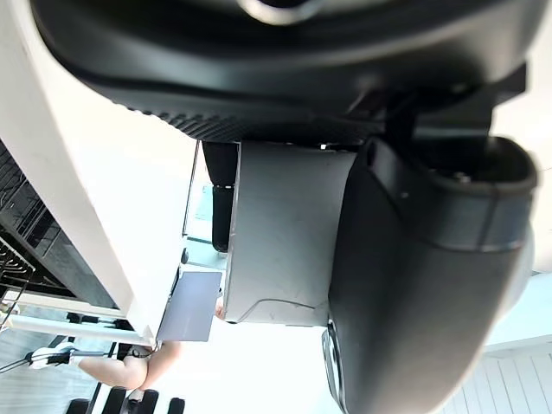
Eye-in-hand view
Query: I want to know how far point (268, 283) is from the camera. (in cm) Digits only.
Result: 8
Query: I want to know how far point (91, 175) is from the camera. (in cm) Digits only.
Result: 22
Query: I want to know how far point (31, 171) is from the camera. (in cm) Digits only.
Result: 19
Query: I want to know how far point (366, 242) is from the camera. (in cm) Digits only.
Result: 6
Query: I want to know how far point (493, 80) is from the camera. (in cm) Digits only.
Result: 4
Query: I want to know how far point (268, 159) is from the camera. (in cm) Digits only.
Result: 8
